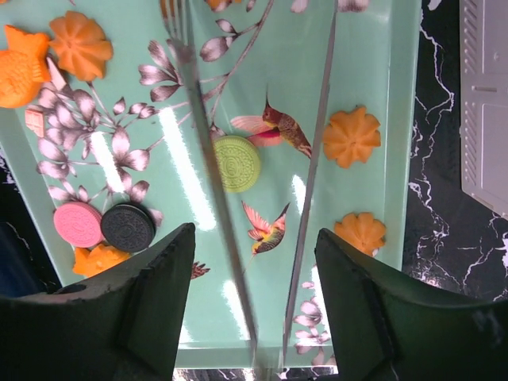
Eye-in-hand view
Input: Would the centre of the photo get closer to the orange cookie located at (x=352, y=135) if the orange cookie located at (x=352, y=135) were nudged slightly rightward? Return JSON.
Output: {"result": "no"}
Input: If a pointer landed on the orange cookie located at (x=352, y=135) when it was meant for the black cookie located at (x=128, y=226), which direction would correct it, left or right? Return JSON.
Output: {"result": "left"}
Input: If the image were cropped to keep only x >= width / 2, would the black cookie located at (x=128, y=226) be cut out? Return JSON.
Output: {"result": "yes"}
